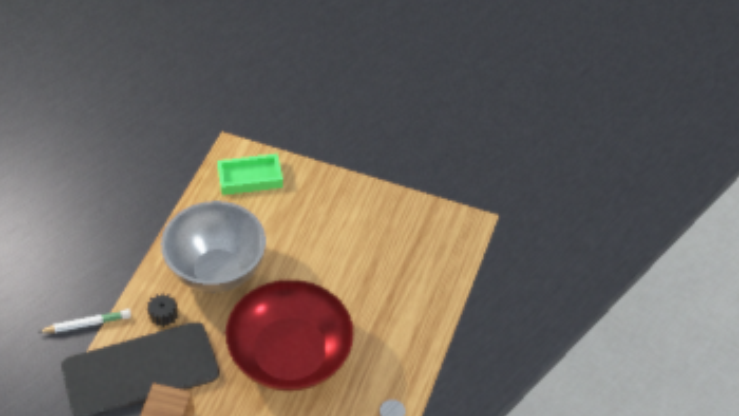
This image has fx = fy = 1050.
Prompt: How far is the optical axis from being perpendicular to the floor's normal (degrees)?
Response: roughly 50 deg

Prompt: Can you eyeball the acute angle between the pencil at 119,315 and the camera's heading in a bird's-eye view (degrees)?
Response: roughly 71 deg

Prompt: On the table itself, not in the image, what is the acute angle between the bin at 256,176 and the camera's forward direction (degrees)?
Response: roughly 75 deg

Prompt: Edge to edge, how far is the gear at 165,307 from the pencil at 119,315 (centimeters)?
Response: roughly 1.8 cm

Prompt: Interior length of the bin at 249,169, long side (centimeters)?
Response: roughly 6.2 cm

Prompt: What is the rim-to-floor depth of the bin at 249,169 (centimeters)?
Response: roughly 1.0 cm

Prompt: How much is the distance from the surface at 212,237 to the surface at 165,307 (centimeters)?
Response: roughly 10.8 cm

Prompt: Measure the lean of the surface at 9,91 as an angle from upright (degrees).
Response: roughly 90 deg

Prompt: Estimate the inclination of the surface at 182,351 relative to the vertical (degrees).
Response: roughly 90 deg

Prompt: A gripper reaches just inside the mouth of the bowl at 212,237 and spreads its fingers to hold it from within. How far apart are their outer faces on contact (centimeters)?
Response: roughly 10.3 cm

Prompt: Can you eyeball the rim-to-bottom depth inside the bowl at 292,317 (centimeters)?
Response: roughly 3.2 cm

